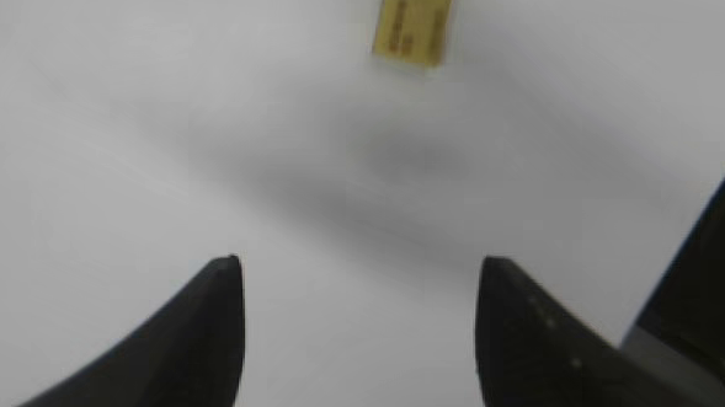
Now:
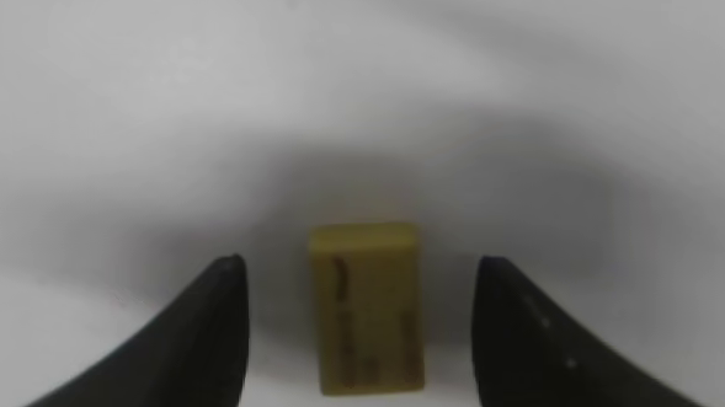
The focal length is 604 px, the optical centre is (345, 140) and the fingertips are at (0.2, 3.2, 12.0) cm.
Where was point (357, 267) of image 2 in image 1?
out of view
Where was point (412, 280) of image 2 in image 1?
out of view
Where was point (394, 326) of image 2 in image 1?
[430, 18]
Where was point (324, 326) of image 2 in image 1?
[387, 7]
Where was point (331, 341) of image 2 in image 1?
[389, 17]
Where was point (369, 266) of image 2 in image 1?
out of view
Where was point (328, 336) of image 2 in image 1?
[387, 13]
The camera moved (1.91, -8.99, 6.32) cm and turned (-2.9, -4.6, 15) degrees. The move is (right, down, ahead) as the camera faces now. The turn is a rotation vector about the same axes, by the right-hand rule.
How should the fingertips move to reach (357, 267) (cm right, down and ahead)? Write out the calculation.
In image 1: out of view, so can't triangulate
Depth ≈ 11.5 cm
Right of the camera = (x - centre x) · depth / focal length = (357 - 345) · 11.5 / 604 = 0.2 cm
Down from the camera = (y - centre y) · depth / focal length = (267 - 140) · 11.5 / 604 = 2.4 cm
From the fingertips = (right, down, depth) - fingertips = (0.2, 2.4, 11.5) - (0.2, 3.2, 12.0) = (0.0, -0.8, -0.5) cm
Would the fingertips close on that exact spot? yes
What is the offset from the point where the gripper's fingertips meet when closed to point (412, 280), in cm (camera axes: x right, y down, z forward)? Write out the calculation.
In image 1: out of view, so can't triangulate
Depth ≈ 11.6 cm
Right of the camera = (x - centre x) · depth / focal length = (412 - 345) · 11.6 / 604 = 1.3 cm
Down from the camera = (y - centre y) · depth / focal length = (280 - 140) · 11.6 / 604 = 2.7 cm
From the fingertips = (right, down, depth) - fingertips = (1.3, 2.7, 11.6) - (0.2, 3.2, 12.0) = (1.1, -0.5, -0.4) cm
Would the fingertips close on that exact spot? yes
